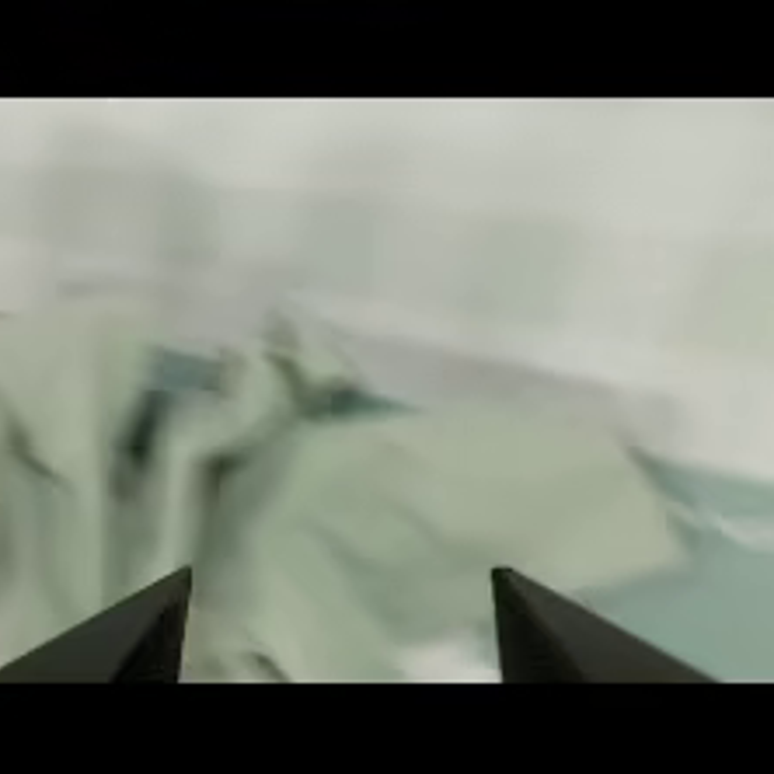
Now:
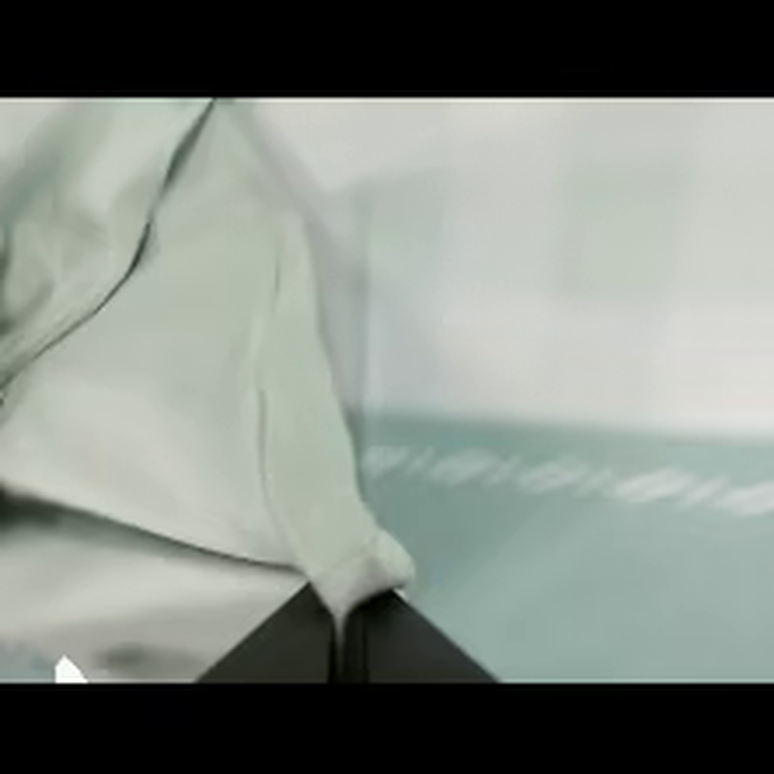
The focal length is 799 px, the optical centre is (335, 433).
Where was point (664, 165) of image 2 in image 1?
out of view
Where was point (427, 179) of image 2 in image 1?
out of view
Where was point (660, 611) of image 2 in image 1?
out of view
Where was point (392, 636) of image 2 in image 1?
on the gripper
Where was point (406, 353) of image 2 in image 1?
[735, 415]
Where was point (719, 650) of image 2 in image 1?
out of view
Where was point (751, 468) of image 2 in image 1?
out of view
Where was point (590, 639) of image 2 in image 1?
out of view
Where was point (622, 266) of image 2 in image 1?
out of view
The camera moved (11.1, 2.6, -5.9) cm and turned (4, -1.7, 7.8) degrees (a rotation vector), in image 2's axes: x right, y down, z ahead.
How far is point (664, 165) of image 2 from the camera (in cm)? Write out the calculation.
Match in image 1: out of view, so can't triangulate
Depth ≈ 25.7 cm
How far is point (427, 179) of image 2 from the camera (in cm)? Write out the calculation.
Match in image 1: out of view, so can't triangulate
Depth ≈ 29.7 cm
